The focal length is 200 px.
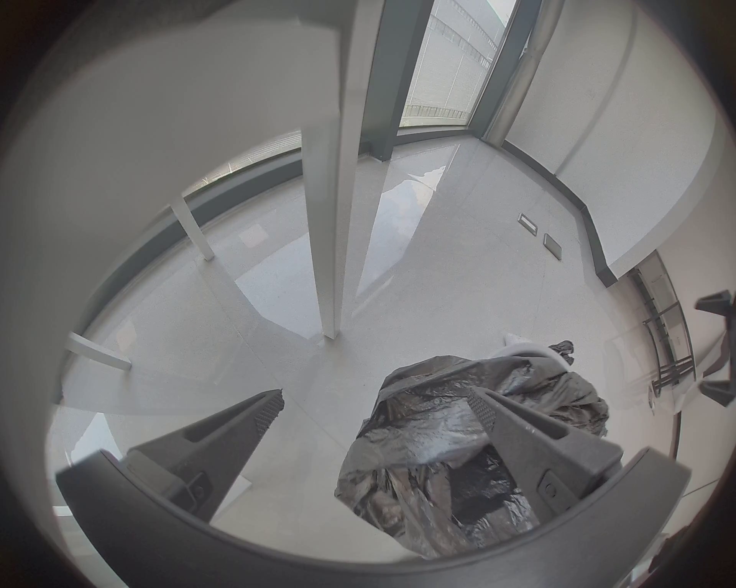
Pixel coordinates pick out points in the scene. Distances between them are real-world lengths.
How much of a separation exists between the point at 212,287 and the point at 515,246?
0.96 m

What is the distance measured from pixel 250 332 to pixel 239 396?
0.12m

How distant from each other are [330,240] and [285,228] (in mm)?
410

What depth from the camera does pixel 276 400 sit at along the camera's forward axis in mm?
91

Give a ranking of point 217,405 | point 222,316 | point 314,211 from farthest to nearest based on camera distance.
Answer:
point 222,316 > point 217,405 > point 314,211

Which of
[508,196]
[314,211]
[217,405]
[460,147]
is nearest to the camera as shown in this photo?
[314,211]

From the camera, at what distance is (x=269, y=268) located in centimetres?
42.7

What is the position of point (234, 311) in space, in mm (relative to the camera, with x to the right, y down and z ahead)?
(-280, 36, 366)

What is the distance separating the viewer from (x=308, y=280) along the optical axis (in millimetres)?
430

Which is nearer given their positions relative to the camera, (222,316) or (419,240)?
(222,316)

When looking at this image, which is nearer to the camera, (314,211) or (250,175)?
(314,211)

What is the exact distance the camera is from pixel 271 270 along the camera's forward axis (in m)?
0.43

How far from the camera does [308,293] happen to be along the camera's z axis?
16.37 inches

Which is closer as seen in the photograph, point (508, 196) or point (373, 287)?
point (373, 287)

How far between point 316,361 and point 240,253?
1.071 feet

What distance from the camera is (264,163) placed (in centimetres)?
52.4

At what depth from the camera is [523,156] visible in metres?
1.36

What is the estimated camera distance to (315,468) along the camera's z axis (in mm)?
263

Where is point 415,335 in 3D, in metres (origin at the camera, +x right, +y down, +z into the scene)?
(0.100, 0.087, 0.409)

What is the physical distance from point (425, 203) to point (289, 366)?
0.64m

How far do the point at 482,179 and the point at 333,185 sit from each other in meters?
1.12

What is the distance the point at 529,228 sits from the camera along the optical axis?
2.389ft

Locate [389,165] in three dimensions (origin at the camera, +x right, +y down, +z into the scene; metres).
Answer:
(0.087, -0.541, 0.738)
